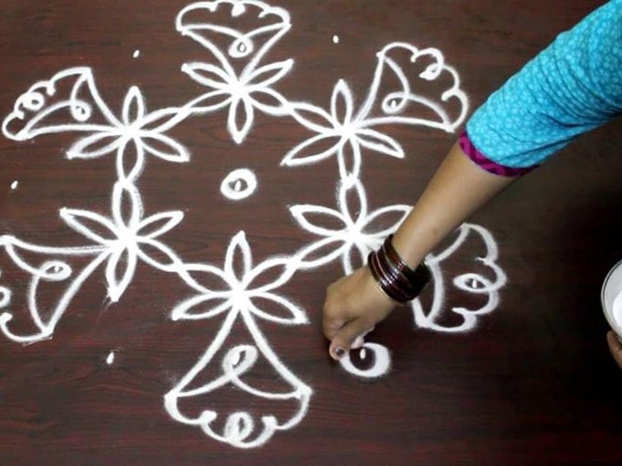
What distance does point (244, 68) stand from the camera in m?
0.99

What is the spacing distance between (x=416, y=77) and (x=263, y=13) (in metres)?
0.24

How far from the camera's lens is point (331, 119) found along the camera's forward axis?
94cm

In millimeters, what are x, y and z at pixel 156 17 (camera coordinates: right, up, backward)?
(-215, 301, -1030)

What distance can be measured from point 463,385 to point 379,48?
18.9 inches

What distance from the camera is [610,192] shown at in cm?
88

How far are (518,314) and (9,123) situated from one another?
661 mm

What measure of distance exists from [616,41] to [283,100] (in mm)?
498

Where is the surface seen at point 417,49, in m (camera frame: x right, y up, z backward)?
(0.14, 0.25, -1.00)

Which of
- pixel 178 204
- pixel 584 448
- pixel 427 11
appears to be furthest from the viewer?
pixel 427 11

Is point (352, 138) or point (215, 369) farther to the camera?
point (352, 138)

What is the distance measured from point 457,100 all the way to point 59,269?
0.53 m

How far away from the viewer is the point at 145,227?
859 mm

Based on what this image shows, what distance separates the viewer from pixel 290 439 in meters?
0.74

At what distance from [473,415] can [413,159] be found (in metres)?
0.32

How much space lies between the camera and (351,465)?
0.72 meters

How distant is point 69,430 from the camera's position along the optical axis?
733 mm

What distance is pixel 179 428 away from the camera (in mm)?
738

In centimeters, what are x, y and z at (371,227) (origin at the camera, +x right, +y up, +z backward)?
(7, 1, -86)

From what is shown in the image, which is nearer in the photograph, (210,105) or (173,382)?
(173,382)

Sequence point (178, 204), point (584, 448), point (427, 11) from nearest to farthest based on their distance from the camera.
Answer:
point (584, 448), point (178, 204), point (427, 11)

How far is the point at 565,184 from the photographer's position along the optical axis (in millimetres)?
887
